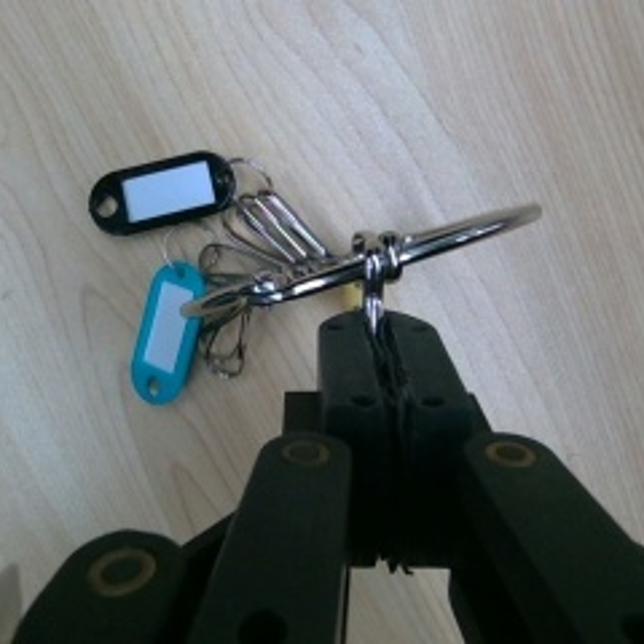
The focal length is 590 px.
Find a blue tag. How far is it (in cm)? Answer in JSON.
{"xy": [165, 339], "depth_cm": 18.9}
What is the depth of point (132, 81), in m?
0.186
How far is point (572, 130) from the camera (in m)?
0.194
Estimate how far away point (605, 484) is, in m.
0.214
